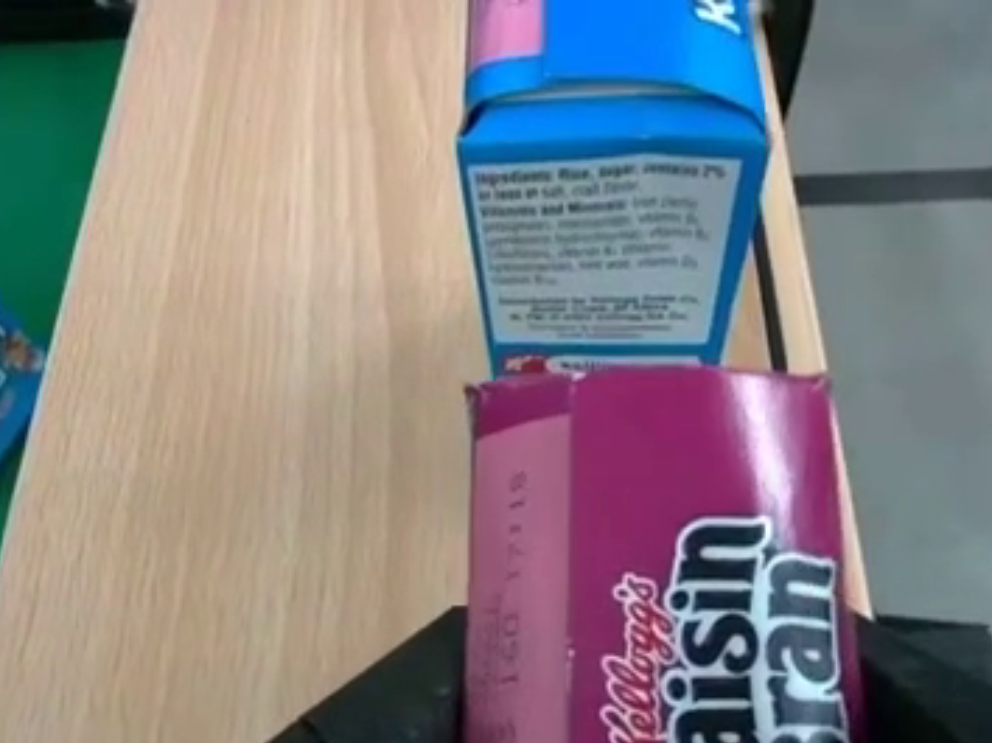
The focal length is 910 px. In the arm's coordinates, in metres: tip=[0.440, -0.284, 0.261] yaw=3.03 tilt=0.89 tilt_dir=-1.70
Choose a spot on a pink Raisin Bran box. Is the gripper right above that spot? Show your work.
Pink Raisin Bran box: pixel (657, 705)
Spot straight below the gripper: (668, 650)
Error right in the picture ≈ -0.004 m
Error up in the picture ≈ -0.015 m
Picture right, in the arm's axes = (cos(yaw), sin(yaw)) = (cos(3.03), sin(3.03)) = (-0.994, 0.111)
Picture up, in the arm's axes = (-sin(yaw), cos(yaw)) = (-0.111, -0.994)
Move = error right × picture right + error up × picture up = -0.004 × (-0.994, 0.111) + (-0.015) × (-0.111, -0.994) = (0.006, 0.014) m
New position = tip + move = (0.440, -0.284) + (0.006, 0.014) = (0.446, -0.270) m
Distance to move = √(0.006² + 0.014²) = 0.015 m
Lined up (within 0.02 m)? 0.015 < 0.02, so yes
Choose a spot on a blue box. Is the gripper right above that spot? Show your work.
Blue box: pixel (612, 197)
Spot straight below the gripper: (668, 650)
Error right in the picture ≈ -0.007 m
Error up in the picture ≈ 0.060 m
Picture right, in the arm's axes = (cos(yaw), sin(yaw)) = (cos(3.03), sin(3.03)) = (-0.994, 0.111)
Picture up, in the arm's axes = (-sin(yaw), cos(yaw)) = (-0.111, -0.994)
Move = error right × picture right + error up × picture up = -0.007 × (-0.994, 0.111) + 0.060 × (-0.111, -0.994) = (0.000, -0.060) m
New position = tip + move = (0.440, -0.284) + (0.000, -0.060) = (0.440, -0.344) m
Distance to move = √(0.000² + (-0.060)²) = 0.060 m
Lined up (within 0.02 m)? 0.060 ≥ 0.02, so no
